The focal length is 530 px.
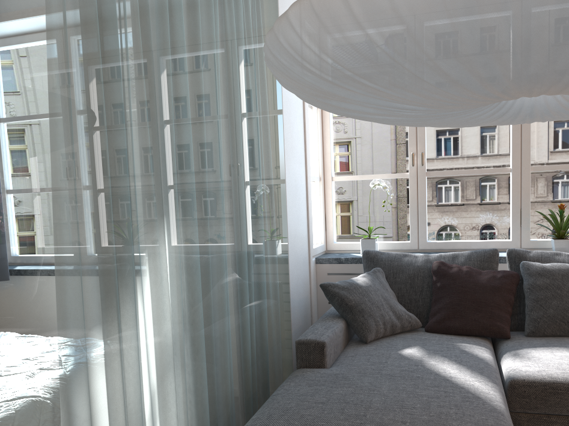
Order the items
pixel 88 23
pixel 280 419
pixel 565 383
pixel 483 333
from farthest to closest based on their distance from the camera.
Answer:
1. pixel 483 333
2. pixel 565 383
3. pixel 280 419
4. pixel 88 23

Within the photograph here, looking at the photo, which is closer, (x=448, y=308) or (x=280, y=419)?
(x=280, y=419)

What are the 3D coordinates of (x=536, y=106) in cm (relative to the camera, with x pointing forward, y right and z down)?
(158, 74, -31)

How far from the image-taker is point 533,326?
280 centimetres

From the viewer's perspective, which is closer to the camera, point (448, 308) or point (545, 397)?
point (545, 397)

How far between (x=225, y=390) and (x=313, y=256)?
1.63 metres

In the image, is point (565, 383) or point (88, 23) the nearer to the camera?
point (88, 23)

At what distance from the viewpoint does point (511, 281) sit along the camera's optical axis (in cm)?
297

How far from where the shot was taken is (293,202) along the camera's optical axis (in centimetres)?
328

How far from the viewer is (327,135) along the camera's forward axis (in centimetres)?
402

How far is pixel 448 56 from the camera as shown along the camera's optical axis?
3.46 ft

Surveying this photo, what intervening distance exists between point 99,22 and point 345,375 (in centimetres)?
167

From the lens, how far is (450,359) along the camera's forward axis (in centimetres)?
248

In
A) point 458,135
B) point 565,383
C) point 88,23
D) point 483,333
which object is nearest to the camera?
point 88,23

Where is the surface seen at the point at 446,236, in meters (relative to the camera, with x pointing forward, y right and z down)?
(57.59, 17.61, 2.59)

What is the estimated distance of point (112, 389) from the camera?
4.94 ft

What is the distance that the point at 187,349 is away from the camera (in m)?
1.93

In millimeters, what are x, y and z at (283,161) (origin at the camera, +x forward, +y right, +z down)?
(3115, -6, -300)

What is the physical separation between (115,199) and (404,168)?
2340 inches

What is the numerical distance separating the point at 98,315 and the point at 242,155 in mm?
1234

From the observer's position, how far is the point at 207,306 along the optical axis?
2.11 m

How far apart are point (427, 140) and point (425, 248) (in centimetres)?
5755

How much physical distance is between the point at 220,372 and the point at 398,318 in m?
1.19
